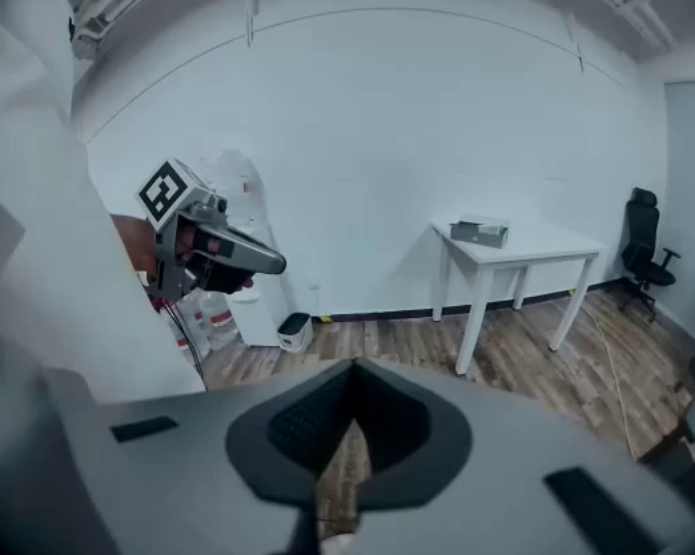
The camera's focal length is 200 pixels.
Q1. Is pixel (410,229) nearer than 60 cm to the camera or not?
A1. no

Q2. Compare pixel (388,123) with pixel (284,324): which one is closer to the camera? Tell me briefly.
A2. Looks like pixel (388,123).

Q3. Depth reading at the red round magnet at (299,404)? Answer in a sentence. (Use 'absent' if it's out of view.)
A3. absent

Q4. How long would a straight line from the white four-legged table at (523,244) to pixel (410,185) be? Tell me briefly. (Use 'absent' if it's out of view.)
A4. Somewhere around 67.4 cm.

